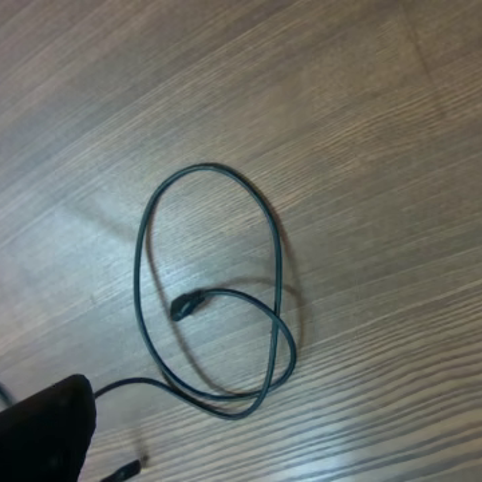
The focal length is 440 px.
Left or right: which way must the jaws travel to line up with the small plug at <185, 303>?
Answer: Left.
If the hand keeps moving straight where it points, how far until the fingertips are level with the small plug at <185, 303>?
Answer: 27.9 cm.
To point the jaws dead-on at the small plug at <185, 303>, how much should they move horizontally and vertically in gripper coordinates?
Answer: 11.8 cm to the left, 15.5 cm down.
